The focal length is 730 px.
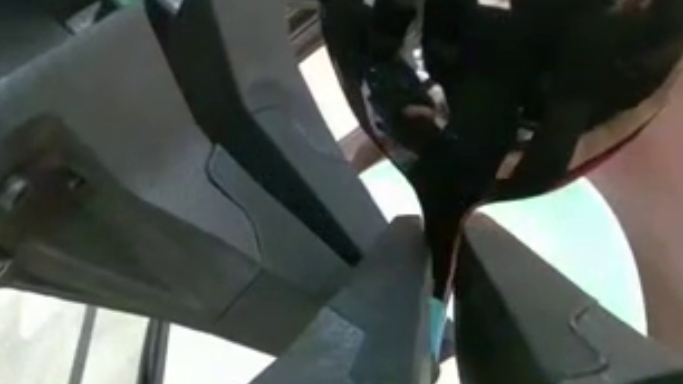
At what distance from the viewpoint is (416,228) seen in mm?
100

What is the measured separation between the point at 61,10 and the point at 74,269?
0.042 meters

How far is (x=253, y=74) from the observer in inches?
4.71

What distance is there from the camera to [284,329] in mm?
124

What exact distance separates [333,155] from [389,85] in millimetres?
35

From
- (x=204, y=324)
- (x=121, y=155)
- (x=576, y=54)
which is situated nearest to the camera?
(x=576, y=54)

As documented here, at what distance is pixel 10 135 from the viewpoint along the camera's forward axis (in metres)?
0.090

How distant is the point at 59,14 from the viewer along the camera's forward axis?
107mm

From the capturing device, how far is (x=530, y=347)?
0.066 metres

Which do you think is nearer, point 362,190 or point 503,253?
point 503,253

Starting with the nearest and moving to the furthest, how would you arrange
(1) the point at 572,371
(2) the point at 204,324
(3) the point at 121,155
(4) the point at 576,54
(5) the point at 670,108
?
(1) the point at 572,371 → (4) the point at 576,54 → (3) the point at 121,155 → (2) the point at 204,324 → (5) the point at 670,108

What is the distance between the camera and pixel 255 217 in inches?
4.59

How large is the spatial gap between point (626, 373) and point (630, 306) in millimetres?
239

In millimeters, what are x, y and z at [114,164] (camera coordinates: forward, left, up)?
(102, 31, 4)

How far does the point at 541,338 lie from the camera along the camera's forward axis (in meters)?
0.067

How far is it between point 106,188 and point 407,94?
1.79 inches

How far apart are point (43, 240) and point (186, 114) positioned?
3.1 cm

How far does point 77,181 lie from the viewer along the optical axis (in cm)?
10.6

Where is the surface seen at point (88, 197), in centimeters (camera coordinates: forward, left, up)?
(10.9, 3.8, -0.1)

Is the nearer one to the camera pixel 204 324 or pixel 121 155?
pixel 121 155

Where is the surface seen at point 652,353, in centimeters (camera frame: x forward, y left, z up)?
(6.4, -2.7, -1.4)

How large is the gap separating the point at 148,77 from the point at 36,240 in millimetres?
34

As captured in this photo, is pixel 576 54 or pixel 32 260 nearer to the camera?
pixel 576 54
